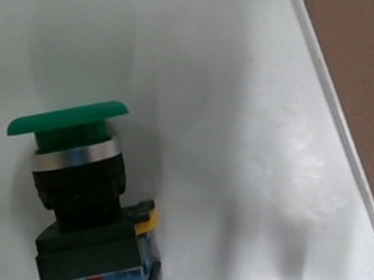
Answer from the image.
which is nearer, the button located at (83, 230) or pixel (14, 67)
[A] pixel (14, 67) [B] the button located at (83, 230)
[B]
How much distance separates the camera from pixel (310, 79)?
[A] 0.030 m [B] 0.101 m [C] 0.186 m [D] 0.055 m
[C]
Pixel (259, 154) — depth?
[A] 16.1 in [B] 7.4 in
[B]
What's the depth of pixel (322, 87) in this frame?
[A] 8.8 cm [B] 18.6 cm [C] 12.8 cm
[B]
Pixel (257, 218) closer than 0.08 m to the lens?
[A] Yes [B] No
[B]
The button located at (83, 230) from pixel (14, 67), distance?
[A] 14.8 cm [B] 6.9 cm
[B]
